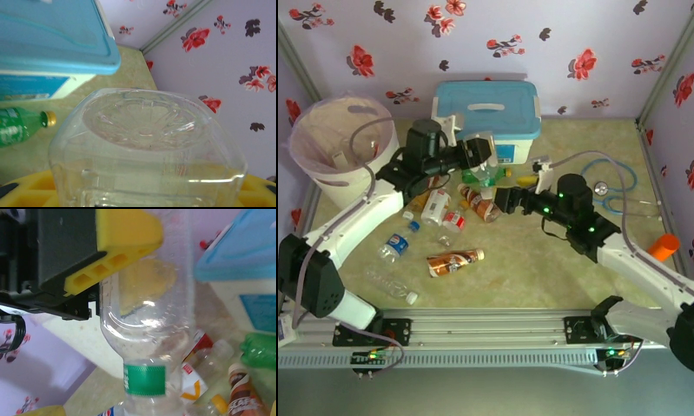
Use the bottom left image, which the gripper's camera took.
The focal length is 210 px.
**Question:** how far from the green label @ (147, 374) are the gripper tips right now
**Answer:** About 0.034 m

